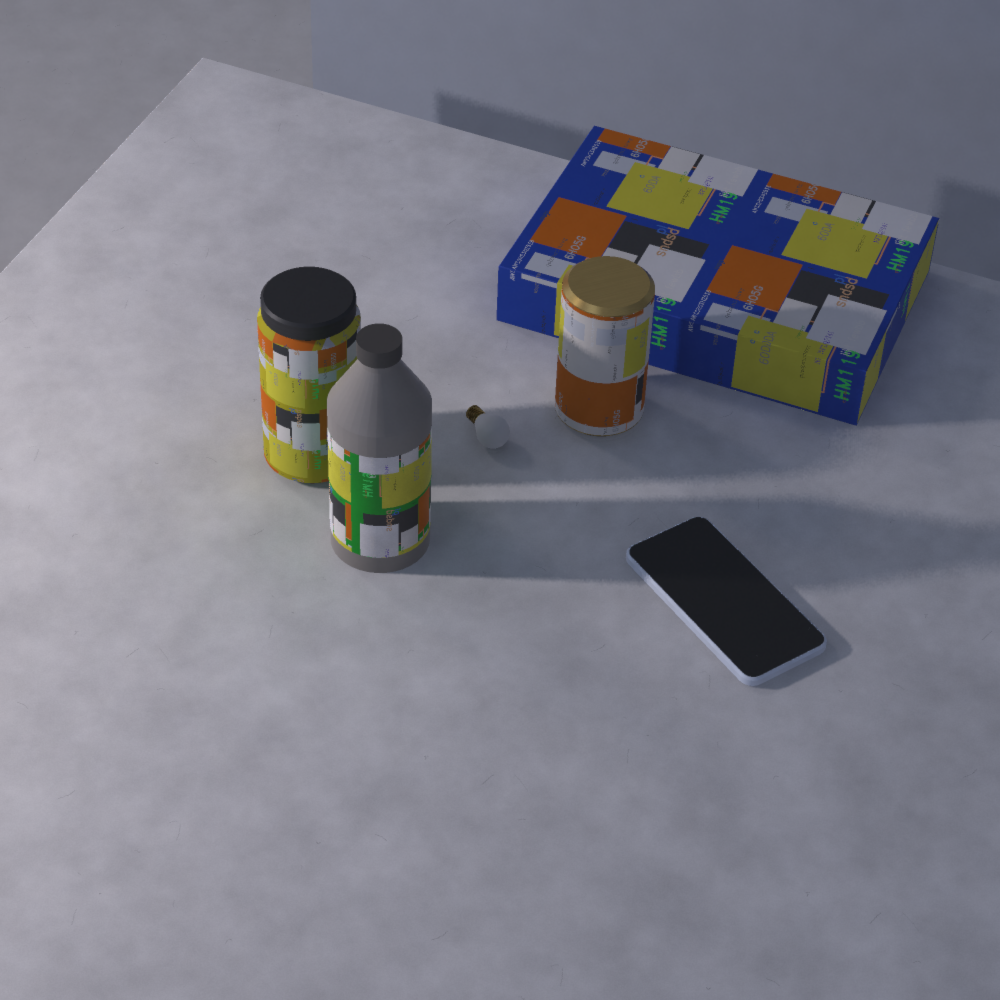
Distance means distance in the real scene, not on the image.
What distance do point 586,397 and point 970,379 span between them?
1.006 ft

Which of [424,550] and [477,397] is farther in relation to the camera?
[477,397]

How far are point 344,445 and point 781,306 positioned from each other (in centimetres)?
39.0

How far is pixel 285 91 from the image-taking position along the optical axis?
2.088 metres

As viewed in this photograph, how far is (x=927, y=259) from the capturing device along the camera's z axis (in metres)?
1.905

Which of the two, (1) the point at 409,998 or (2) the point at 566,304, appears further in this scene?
(2) the point at 566,304

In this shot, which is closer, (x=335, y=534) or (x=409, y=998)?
(x=409, y=998)

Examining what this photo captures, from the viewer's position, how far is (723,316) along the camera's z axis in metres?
1.805

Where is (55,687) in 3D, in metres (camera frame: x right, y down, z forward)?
(-0.291, 0.123, 1.597)

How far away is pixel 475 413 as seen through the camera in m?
1.775

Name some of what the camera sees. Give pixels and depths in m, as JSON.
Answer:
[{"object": "bottle", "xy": [379, 457], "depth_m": 1.605}, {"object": "phone", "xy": [726, 601], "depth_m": 1.660}]

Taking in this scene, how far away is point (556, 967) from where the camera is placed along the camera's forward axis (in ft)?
4.762

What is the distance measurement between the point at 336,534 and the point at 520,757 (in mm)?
219

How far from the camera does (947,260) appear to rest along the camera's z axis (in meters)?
2.222

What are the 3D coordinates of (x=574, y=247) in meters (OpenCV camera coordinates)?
(0.057, -0.192, 1.859)

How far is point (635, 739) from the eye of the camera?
1.580 meters

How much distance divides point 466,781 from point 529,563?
0.199m

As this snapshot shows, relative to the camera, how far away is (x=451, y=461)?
176.3 centimetres
